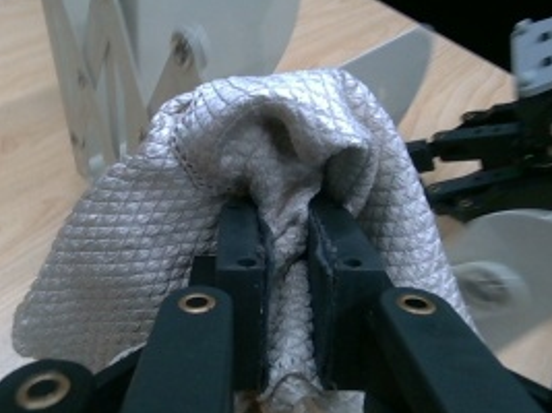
Depth to the surface at (25, 265), please. The camera depth at the surface at (25, 265) is 23.2 centimeters.
Please verify whether the lens is less than 10 centimeters from the surface at (447, 191). (Y/N) N
Can you tell how far the surface at (36, 160) is from the camera? The surface at (36, 160) sits 27.7 centimeters from the camera.
What is the depth separation between the surface at (257, 352) and the surface at (298, 265), the farther of the two? The distance from the camera to the surface at (298, 265) minus the distance to the surface at (257, 352) comes out to 2.2 centimeters.
